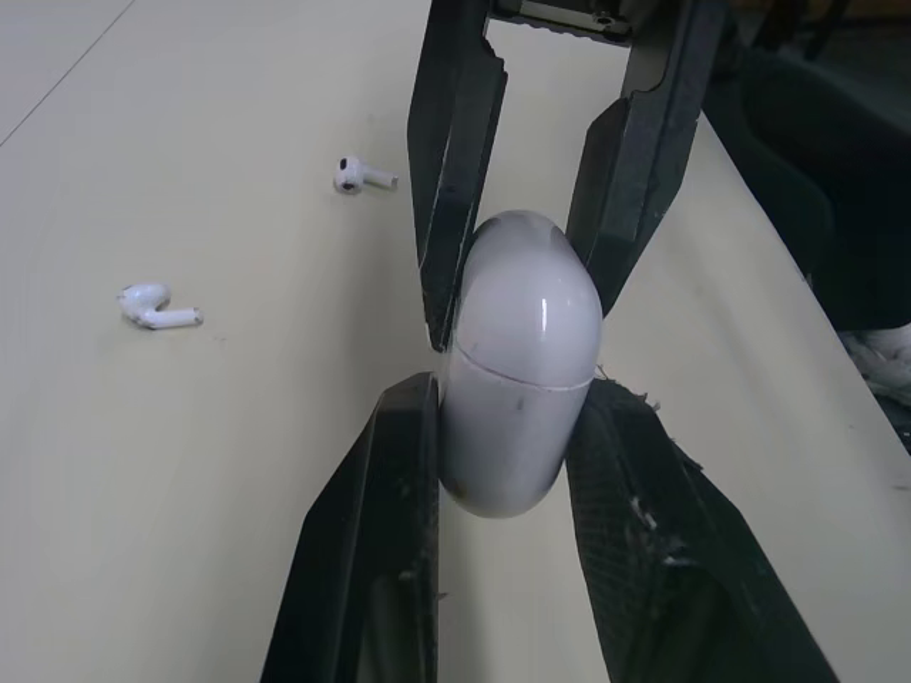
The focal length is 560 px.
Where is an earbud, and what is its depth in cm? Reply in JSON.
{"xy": [352, 171], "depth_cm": 25.2}
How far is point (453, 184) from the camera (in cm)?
8.9
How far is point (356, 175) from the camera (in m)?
0.252
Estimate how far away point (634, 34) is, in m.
0.110
